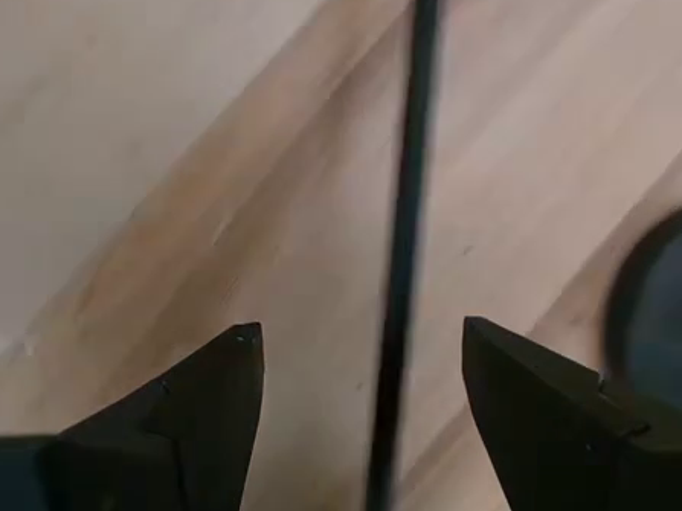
Prompt: Measure the straight-line distance from the thin black candle holder stem at (402, 282) to the spot at pixel (395, 409).
(A) 2 centimetres
(B) 3 centimetres
(C) 7 centimetres
Response: B

Prompt: How far away from the viewer does the thin black candle holder stem at (402, 282) sit?
(A) 21 centimetres
(B) 12 centimetres
Response: B

Prompt: What's the z-distance of the spot at pixel (308, 54) from the camera?
(A) 10 centimetres
(B) 7 centimetres
Response: A

